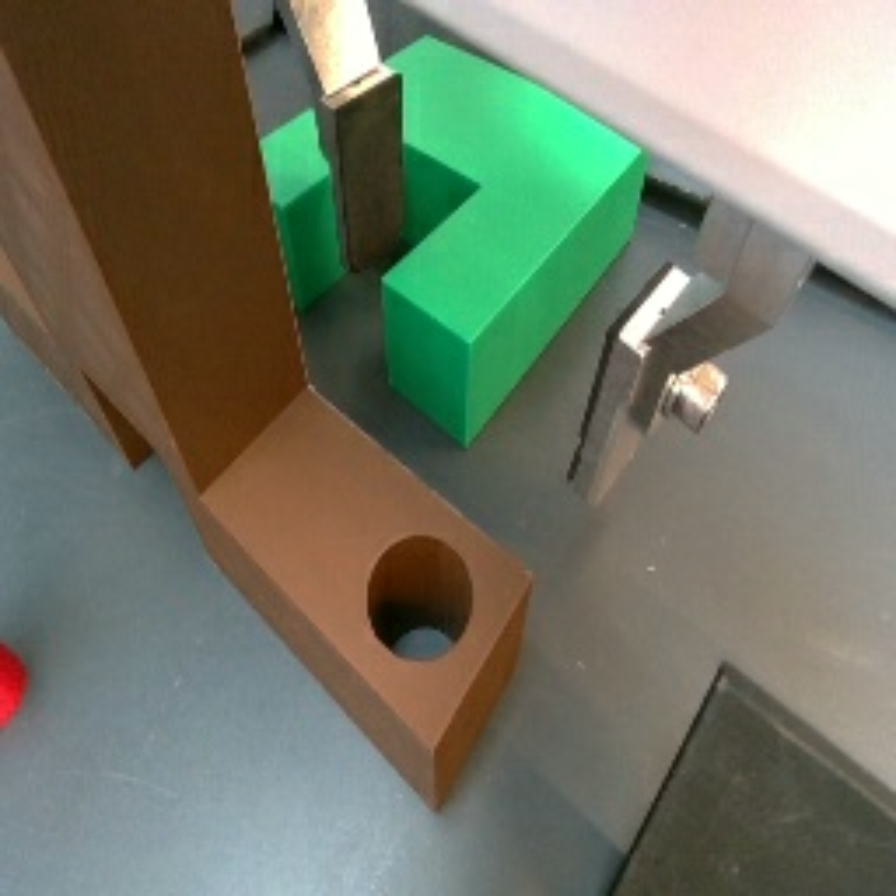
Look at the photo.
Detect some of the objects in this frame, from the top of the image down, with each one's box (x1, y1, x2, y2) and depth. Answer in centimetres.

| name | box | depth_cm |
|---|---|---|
| brown block with hole | [0, 0, 528, 805] | 7.8 |
| green U-shaped block | [262, 38, 644, 444] | 16.3 |
| black flat plate | [616, 668, 896, 896] | 8.2 |

